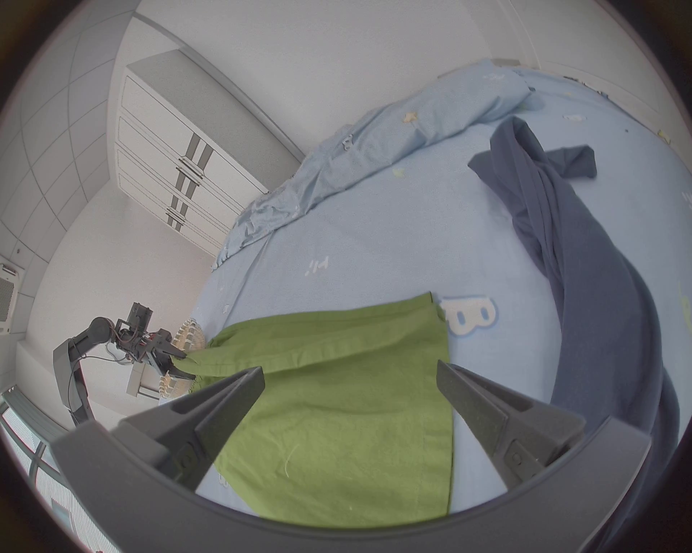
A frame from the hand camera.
Input: Between the surface at column 196, row 262 and the surface at column 285, row 157, how far is it?
Output: Just about 183 cm.
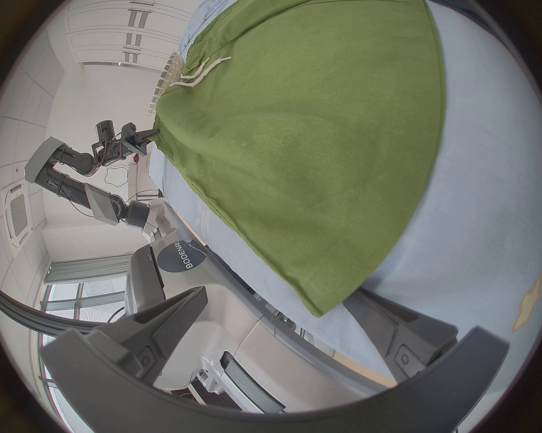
Input: Between the surface at column 168, row 224 and the surface at column 217, row 165, how far is it?
Output: Just about 26 cm.
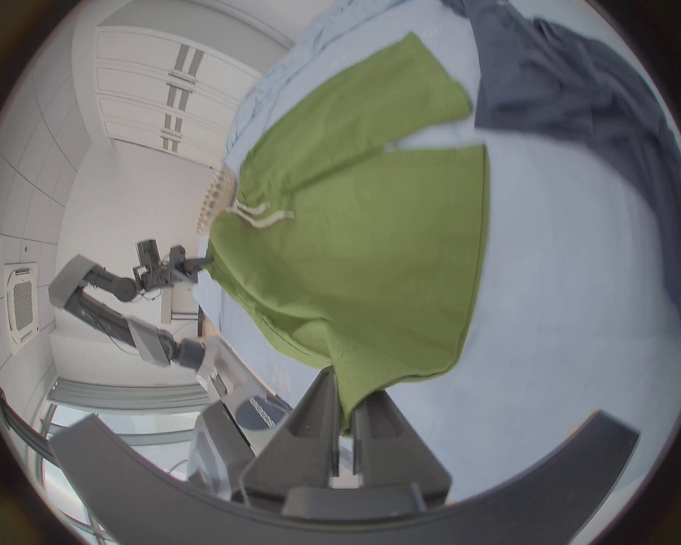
Input: Between the surface at column 291, row 108 and the surface at column 402, row 308, how far is it?
Output: Just about 48 cm.
